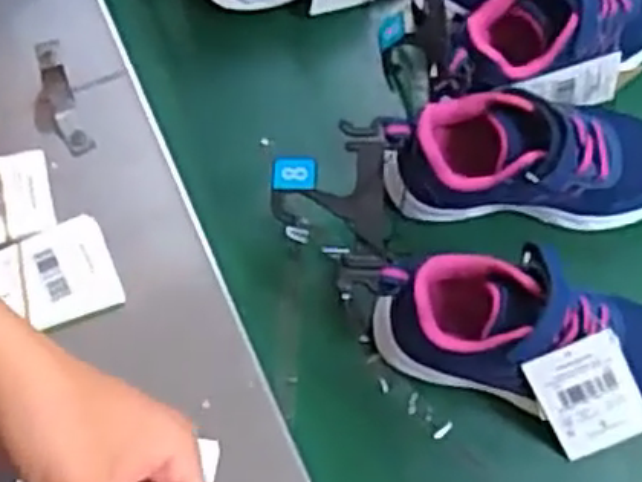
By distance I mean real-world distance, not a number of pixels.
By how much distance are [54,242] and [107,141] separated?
75 millimetres

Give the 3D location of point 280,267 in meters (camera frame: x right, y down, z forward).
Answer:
(-0.024, 0.016, 0.580)

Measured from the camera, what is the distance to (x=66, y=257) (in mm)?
530

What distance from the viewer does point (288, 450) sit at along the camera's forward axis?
50.9 centimetres

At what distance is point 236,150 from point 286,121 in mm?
37

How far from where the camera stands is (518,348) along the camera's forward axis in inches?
19.42

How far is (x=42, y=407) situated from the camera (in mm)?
351

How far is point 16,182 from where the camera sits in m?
0.54

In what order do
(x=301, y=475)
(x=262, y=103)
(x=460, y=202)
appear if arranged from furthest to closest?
(x=262, y=103) → (x=460, y=202) → (x=301, y=475)

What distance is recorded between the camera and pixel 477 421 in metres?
0.55

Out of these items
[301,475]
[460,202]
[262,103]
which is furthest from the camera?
[262,103]

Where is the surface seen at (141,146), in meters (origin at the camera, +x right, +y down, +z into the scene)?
(-0.107, -0.056, 0.572)

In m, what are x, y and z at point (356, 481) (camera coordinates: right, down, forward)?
(0.020, 0.134, 0.538)

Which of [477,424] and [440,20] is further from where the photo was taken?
[440,20]

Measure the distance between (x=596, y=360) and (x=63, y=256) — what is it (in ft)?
0.96

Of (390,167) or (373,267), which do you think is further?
(390,167)

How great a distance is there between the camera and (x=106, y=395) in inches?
14.40

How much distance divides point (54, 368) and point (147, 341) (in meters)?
0.17

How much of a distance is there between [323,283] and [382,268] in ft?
0.23

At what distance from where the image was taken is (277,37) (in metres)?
0.64

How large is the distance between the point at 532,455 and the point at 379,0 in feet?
0.99

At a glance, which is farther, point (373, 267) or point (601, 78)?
point (601, 78)

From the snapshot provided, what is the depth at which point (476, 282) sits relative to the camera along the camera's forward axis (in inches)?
21.67
